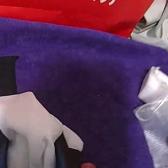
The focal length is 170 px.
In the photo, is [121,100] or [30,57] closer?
[30,57]

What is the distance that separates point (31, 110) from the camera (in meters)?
0.106

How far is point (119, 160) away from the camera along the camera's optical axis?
0.175 meters

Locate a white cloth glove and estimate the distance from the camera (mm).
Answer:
(28, 118), 102 mm

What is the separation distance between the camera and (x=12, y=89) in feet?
0.531

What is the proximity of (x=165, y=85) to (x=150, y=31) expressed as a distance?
117 mm

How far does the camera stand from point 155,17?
0.838ft

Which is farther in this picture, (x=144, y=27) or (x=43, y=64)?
(x=144, y=27)

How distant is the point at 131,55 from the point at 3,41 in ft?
0.599

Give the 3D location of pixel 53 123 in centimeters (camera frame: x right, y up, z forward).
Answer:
(-1.9, -2.6, 10.9)

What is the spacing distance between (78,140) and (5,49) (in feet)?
0.421

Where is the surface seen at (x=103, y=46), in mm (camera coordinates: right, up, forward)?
(28, 51, 228)

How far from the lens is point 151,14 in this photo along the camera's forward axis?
0.252 metres

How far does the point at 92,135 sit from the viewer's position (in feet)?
0.576

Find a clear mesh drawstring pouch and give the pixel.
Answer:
(163, 129)

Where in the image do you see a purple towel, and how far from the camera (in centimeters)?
(88, 80), 21.0 centimeters

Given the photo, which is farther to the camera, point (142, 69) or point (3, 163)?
point (142, 69)

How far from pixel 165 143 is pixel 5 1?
0.821 feet

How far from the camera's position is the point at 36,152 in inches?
3.81

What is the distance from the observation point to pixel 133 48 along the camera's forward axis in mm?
248
